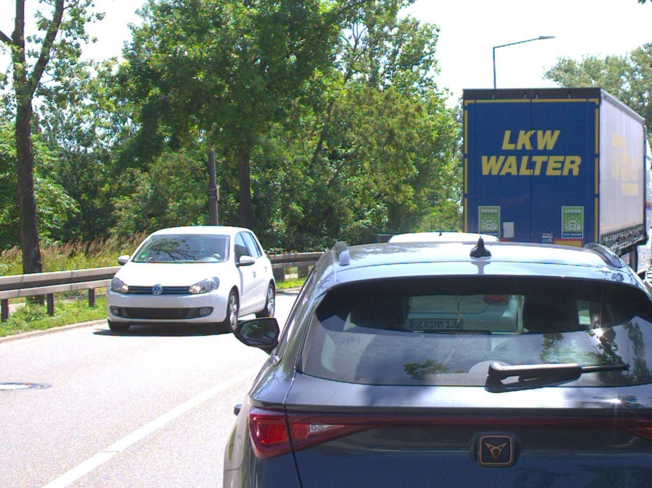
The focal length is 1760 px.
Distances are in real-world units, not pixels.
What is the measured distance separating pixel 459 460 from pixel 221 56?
33286 millimetres

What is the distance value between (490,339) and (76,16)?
23.9m

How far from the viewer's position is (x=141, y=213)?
54.9 m

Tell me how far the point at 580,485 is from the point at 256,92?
34.0m

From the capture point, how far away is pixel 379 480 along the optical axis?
509 centimetres

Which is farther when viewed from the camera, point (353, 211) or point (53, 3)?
point (353, 211)

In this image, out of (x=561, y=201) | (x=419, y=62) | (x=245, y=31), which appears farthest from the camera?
(x=419, y=62)

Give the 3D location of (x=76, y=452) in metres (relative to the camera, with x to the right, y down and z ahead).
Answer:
(-1.66, 1.38, 11.72)

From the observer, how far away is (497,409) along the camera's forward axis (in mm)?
5105

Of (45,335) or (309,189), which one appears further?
(309,189)

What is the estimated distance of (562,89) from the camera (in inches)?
1274

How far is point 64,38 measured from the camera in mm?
28342

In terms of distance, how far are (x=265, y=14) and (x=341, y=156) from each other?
17.6 m

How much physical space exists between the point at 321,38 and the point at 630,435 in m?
35.8

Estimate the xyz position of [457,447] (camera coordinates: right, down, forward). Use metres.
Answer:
(0.38, 0.58, 5.06)

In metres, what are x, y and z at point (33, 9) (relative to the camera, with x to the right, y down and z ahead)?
(-4.75, -3.78, 28.52)

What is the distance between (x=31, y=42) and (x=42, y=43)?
0.65ft

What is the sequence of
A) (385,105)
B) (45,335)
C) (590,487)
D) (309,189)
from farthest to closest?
1. (385,105)
2. (309,189)
3. (45,335)
4. (590,487)

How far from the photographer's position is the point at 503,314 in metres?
5.48

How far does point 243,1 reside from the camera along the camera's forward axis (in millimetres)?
38980

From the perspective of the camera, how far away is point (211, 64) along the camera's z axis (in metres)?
38.4

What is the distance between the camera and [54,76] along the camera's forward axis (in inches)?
1113

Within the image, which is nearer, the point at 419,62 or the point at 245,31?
the point at 245,31
